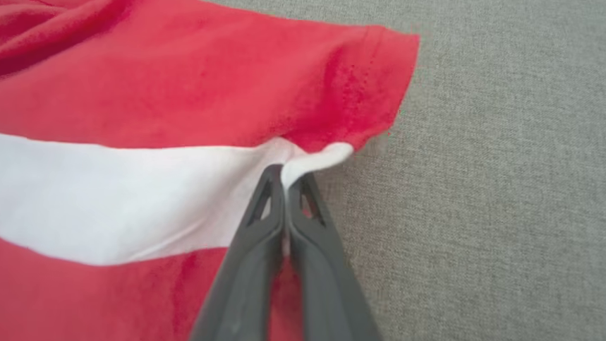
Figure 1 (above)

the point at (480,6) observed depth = 20.0 cm
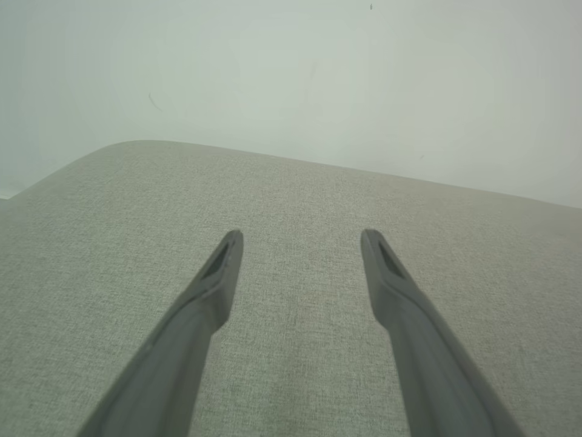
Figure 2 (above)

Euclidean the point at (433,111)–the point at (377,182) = 29.2 cm
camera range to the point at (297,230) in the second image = 29.5 cm
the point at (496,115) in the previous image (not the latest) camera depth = 16.5 cm
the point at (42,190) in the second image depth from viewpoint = 34.1 cm
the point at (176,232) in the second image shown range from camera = 27.9 cm
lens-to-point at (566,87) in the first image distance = 17.1 cm
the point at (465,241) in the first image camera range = 14.1 cm
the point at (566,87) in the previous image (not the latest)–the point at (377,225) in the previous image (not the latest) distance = 12.2 cm
